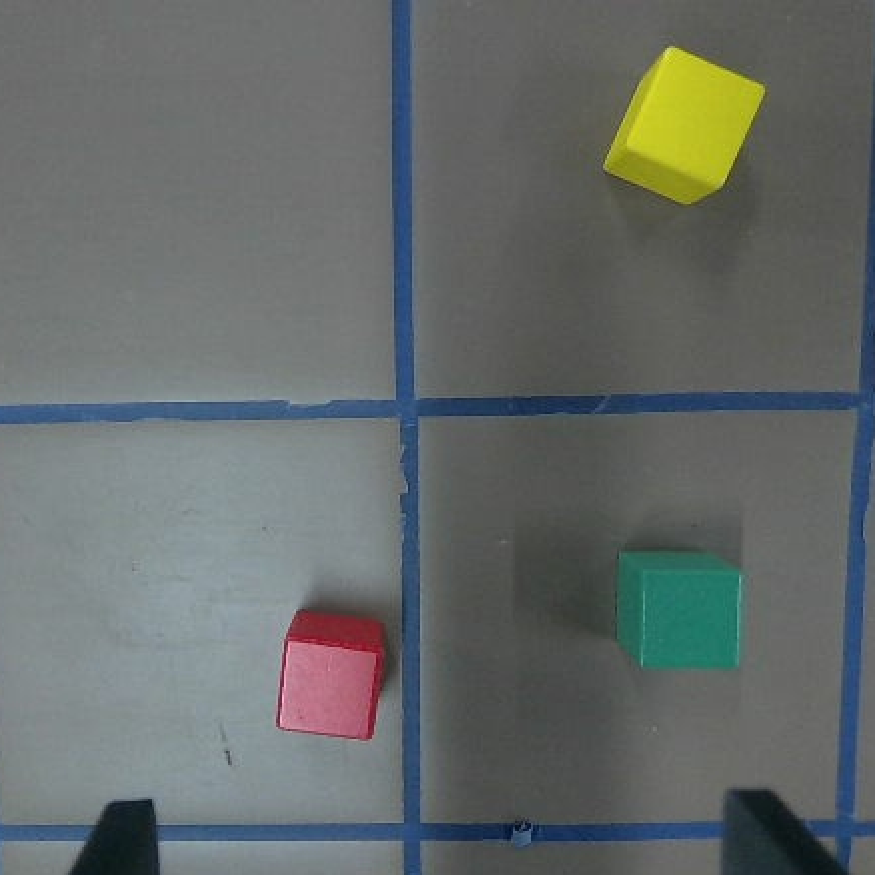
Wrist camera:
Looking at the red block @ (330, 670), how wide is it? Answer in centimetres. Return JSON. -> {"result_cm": 5}
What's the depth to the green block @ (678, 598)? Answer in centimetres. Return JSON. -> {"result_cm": 45}
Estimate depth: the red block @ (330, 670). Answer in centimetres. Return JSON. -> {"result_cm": 46}
